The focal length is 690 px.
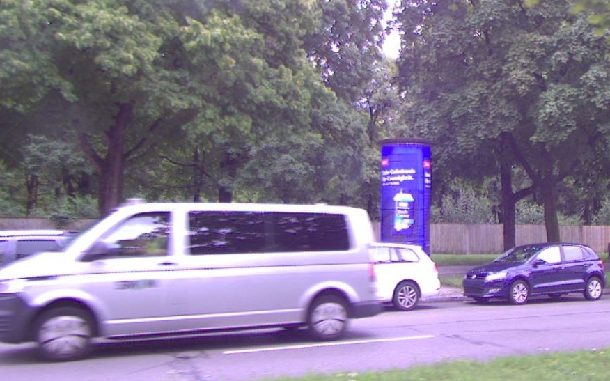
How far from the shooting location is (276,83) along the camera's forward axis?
19331mm

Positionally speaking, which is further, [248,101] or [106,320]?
[248,101]

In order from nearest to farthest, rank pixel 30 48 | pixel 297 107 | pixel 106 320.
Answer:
pixel 106 320 < pixel 30 48 < pixel 297 107

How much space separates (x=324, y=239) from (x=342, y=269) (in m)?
0.49

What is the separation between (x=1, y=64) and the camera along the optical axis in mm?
15761

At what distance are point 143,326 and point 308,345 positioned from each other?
2.11m

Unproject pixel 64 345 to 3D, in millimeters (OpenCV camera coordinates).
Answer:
(-3135, 1992, 9790)

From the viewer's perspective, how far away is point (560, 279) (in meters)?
16.2

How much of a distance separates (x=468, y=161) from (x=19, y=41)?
14873 millimetres

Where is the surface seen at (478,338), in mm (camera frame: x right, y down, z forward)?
(2386, 1978, 9182)

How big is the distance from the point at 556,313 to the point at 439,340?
4152 mm

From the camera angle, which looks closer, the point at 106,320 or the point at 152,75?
the point at 106,320

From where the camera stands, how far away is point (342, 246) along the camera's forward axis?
10.3 meters

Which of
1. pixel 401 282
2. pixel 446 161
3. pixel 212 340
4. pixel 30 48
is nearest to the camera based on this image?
pixel 212 340

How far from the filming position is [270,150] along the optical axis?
3775 cm

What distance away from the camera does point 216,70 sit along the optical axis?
17814mm

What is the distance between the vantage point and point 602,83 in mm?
16627

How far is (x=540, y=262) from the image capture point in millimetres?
15911

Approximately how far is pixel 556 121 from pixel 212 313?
38.3 feet

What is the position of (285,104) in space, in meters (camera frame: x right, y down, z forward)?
(-0.48, -2.30, 19.82)

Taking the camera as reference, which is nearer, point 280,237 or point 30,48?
point 280,237

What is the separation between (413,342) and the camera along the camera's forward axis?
897cm

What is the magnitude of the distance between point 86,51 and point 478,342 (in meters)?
12.6
